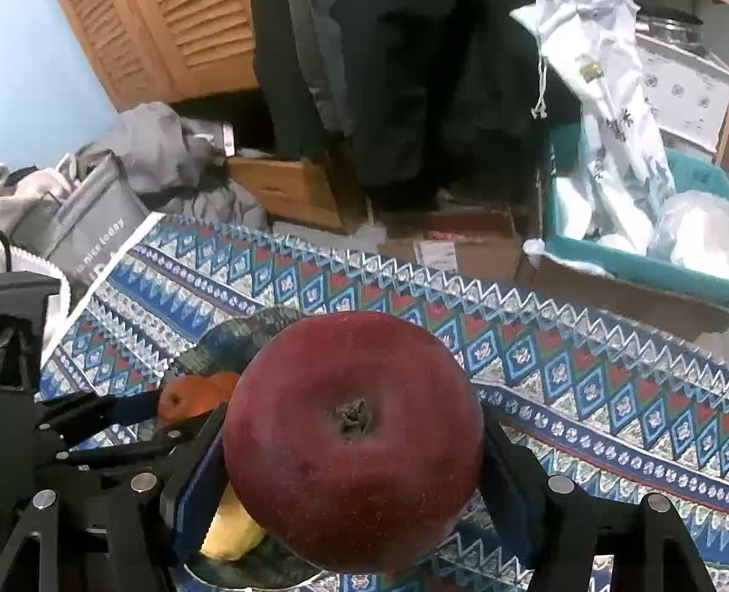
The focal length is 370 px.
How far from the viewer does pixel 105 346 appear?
1.329 feet

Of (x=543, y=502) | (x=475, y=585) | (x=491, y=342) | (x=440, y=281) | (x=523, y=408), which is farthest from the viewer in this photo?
(x=440, y=281)

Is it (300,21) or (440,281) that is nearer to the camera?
(440,281)

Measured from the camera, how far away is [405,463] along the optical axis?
0.255ft

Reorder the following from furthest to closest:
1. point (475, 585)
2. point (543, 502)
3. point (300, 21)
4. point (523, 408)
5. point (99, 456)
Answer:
point (300, 21) → point (523, 408) → point (475, 585) → point (99, 456) → point (543, 502)

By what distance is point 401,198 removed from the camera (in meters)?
0.804

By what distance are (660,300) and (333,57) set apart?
548 millimetres

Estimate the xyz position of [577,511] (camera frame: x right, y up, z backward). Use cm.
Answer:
(4.7, -4.6, -6.1)

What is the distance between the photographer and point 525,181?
1.848 feet

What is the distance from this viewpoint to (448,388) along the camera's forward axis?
3.55 inches

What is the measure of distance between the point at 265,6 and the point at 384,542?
640mm

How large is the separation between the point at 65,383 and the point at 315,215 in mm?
686

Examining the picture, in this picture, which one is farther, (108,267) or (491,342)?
(108,267)

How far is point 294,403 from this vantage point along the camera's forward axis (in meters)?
0.084

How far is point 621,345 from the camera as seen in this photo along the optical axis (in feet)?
0.860

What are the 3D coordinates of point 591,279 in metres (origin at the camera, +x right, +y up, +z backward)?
(0.285, 0.024, -0.402)

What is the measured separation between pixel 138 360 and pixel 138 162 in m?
0.524

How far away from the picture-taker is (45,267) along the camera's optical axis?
395 millimetres

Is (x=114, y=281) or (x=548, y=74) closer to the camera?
(x=548, y=74)

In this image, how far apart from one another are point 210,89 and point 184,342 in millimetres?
632

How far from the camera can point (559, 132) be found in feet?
1.554

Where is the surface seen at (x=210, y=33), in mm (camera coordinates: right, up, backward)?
(-306, 544, -568)

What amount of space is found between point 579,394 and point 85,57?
4.623 feet
